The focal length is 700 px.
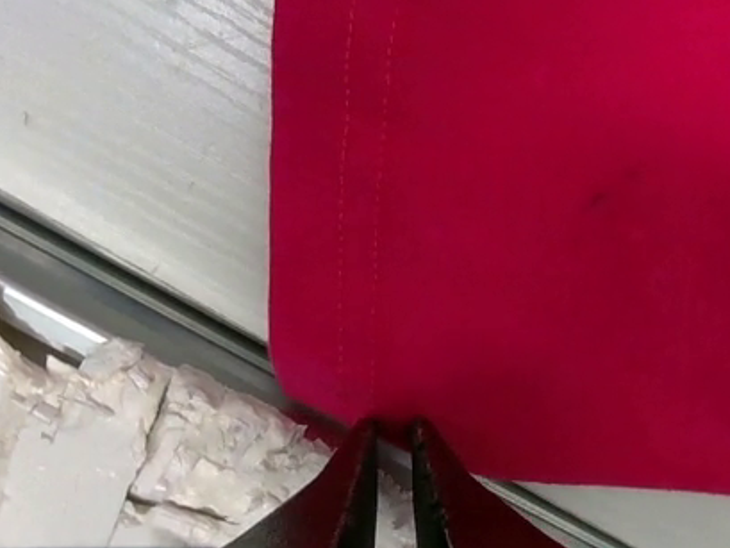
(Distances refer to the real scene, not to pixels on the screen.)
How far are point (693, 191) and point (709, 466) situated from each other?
2.15 inches

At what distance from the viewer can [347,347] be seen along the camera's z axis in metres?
0.137

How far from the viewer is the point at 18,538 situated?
0.172m

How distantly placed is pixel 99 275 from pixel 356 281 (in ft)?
0.181

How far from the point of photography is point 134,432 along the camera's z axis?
152 millimetres

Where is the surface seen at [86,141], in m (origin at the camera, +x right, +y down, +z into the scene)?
(-0.052, -0.024, 0.137)

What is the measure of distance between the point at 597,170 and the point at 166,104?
0.250ft

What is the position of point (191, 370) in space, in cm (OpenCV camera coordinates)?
(-3.6, 2.0, 14.8)

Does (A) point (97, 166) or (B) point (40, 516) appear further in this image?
(B) point (40, 516)

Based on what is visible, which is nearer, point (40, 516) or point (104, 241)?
point (104, 241)

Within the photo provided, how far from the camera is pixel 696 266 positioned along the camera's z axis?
0.119 meters

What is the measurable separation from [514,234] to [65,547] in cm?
13.2

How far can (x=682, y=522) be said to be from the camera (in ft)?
0.453

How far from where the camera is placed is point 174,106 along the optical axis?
13.0cm

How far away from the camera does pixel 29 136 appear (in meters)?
0.140

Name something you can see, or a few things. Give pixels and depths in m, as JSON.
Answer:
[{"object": "crimson cloth", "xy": [622, 168], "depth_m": 0.116}, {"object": "grey metal strip", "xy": [34, 249], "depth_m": 0.148}]

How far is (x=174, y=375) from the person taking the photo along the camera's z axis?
148 millimetres

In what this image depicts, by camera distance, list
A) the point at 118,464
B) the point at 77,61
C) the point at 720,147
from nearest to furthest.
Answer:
the point at 720,147 < the point at 77,61 < the point at 118,464
